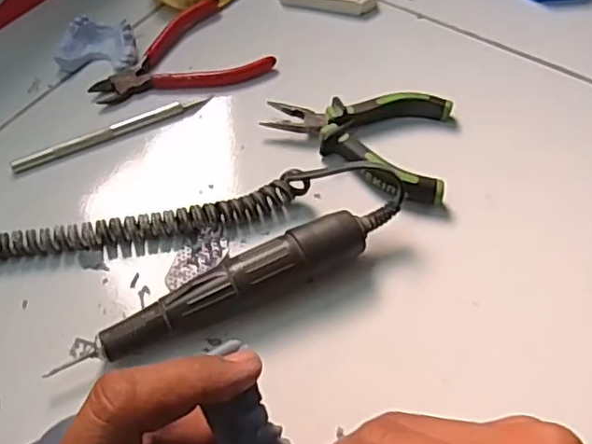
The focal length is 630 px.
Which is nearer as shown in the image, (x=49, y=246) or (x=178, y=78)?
(x=49, y=246)

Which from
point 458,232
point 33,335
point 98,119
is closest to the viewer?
point 33,335

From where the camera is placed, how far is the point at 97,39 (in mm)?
434

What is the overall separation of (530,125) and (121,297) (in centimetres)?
27.4

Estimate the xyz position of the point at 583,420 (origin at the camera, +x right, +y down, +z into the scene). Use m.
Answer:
(0.130, 0.089, 0.316)

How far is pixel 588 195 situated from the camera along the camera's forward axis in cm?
39.1

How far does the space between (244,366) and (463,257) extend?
0.610 ft

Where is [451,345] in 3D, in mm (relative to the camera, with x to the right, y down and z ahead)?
(76, 61, 334)

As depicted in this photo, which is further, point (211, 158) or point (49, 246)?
point (211, 158)

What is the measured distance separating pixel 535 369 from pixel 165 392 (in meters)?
0.21

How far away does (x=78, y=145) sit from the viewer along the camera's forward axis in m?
0.39

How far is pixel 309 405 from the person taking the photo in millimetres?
305

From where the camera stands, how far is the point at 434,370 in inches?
12.81

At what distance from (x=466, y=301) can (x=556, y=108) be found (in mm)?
157

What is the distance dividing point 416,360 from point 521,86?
0.690 ft

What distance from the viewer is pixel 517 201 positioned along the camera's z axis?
1.270 ft

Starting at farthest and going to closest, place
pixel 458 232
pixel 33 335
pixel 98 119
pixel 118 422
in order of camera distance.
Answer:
pixel 98 119
pixel 458 232
pixel 33 335
pixel 118 422

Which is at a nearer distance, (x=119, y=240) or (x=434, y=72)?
(x=119, y=240)

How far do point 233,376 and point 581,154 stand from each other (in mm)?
289

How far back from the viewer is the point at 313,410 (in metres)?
0.30

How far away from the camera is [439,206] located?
374mm

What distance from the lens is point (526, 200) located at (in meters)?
0.39

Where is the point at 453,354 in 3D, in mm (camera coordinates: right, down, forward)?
(77, 65, 331)
